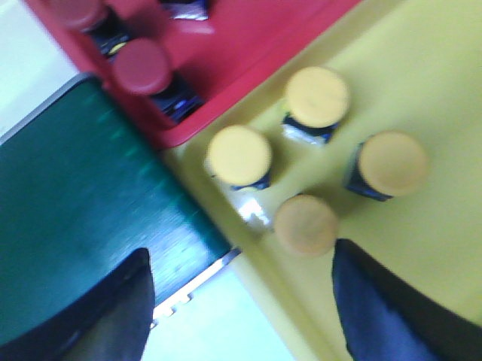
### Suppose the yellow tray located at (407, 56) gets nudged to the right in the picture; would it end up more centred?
no

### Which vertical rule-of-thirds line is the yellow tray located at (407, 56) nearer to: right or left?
right

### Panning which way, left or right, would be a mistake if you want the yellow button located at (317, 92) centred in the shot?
left

